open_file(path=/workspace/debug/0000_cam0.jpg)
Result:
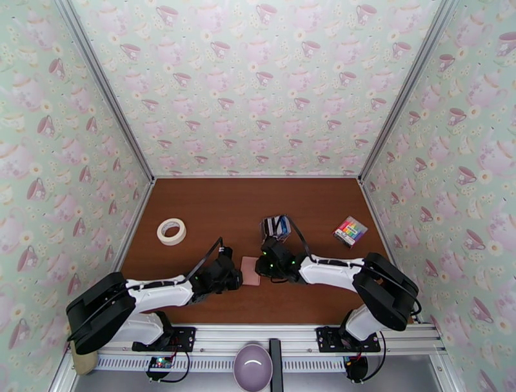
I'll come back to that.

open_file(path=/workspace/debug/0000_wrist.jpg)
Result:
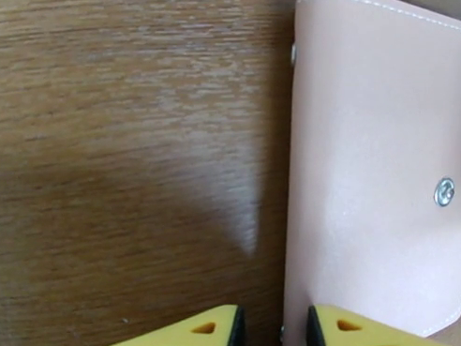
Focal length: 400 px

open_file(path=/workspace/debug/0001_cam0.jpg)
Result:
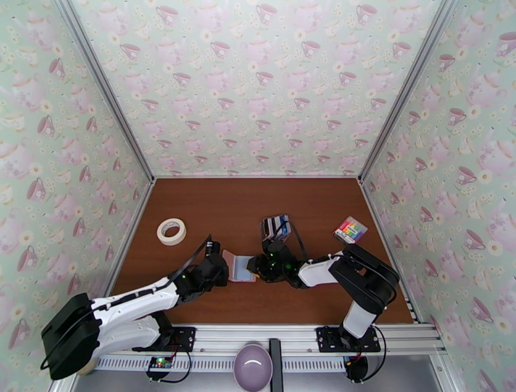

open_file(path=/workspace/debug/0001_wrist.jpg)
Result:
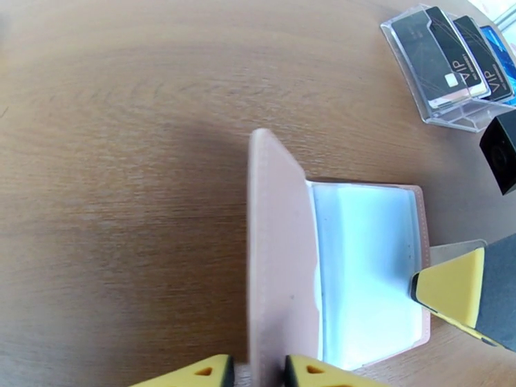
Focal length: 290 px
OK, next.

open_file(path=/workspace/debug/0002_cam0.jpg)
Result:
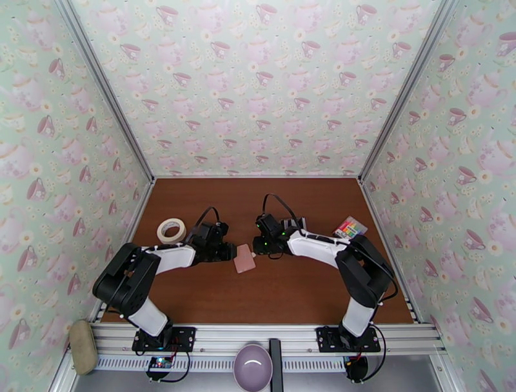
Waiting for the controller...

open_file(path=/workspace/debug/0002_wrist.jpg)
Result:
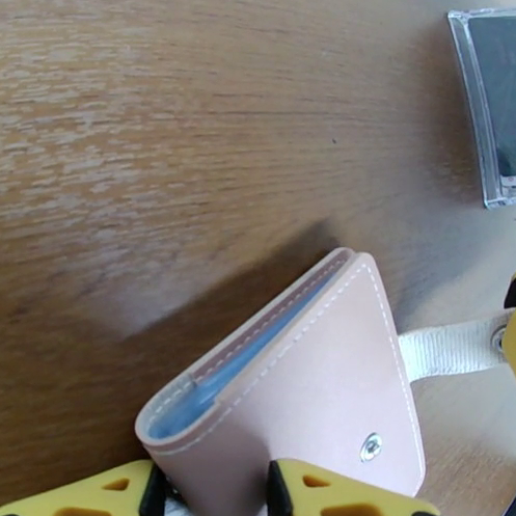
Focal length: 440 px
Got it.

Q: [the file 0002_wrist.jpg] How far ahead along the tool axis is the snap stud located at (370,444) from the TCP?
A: About 1.6 cm.
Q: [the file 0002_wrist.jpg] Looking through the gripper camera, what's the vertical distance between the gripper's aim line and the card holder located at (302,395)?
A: 1.2 cm up.
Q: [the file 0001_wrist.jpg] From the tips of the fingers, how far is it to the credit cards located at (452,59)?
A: About 23.3 cm.
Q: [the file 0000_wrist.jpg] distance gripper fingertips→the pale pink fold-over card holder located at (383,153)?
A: About 4.6 cm.
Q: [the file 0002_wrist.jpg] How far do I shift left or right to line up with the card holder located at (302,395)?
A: 1.6 cm to the right.
